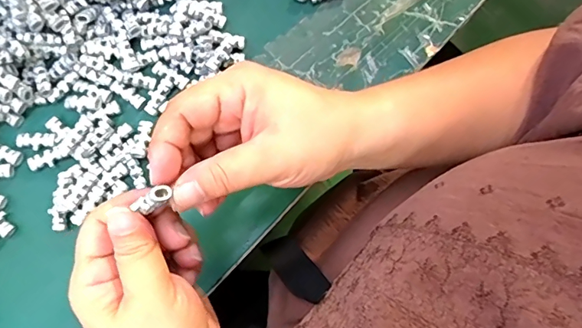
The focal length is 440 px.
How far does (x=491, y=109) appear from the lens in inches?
11.15

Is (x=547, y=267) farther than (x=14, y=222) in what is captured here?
No

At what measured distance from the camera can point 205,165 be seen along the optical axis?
8.77 inches

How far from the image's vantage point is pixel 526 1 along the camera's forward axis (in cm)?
111.7

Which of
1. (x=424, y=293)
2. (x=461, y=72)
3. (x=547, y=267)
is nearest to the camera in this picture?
(x=547, y=267)

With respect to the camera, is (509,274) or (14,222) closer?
(509,274)

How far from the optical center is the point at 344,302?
243 mm

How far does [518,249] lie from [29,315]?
332 mm

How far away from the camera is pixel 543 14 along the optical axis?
1135mm

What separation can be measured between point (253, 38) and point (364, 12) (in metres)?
0.095

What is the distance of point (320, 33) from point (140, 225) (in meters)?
0.223

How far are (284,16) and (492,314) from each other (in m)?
0.277

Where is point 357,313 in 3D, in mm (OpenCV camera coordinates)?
(34, 77, 227)

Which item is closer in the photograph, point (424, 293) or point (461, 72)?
point (424, 293)

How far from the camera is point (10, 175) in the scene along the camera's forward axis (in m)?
0.343

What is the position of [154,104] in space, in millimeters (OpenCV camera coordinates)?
(-108, -47, 351)

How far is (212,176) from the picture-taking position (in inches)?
8.74

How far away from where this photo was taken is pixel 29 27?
0.329 metres

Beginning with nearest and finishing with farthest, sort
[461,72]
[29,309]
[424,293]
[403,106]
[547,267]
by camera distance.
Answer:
[547,267], [424,293], [403,106], [461,72], [29,309]

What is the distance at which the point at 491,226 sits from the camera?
206mm

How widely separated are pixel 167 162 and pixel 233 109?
0.139ft

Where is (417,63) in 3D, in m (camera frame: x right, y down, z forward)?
(0.104, -0.082, 0.365)

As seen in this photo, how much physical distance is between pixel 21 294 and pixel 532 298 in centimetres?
33.9
